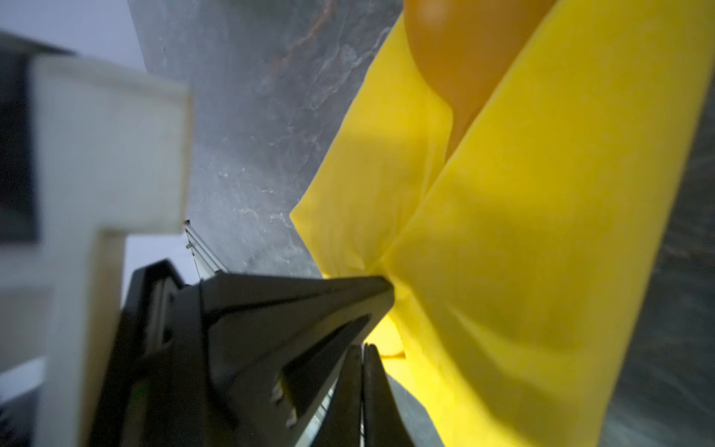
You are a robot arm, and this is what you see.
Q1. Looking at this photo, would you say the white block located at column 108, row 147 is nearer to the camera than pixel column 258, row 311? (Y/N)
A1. Y.

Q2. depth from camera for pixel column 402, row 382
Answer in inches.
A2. 5.6

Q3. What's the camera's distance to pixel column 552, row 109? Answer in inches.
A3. 2.4

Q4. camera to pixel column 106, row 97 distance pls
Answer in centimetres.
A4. 4.1

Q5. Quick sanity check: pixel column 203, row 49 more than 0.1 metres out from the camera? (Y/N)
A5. Y.

